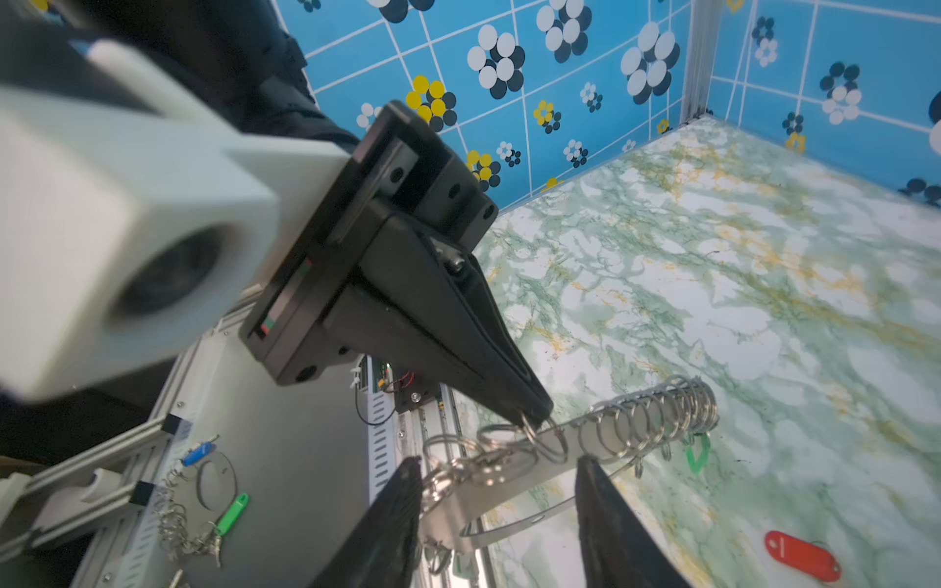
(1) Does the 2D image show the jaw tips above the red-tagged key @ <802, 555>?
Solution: Yes.
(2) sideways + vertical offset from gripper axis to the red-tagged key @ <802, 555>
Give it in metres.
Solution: 0.262 metres right; 0.235 metres down.
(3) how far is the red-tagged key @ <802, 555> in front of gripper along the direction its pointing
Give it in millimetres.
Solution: 90 millimetres.
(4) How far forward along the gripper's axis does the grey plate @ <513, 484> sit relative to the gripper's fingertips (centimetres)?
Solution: 1.0 centimetres.
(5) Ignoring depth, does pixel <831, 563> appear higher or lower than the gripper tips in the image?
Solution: Lower.
